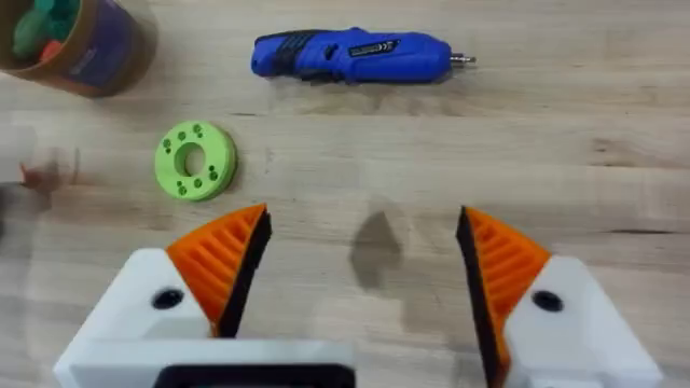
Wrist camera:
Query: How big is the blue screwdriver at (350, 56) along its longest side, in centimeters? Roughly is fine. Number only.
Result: 23
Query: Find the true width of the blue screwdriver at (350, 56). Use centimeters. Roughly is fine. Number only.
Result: 5
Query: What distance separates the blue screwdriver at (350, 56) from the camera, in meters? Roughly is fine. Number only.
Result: 0.38
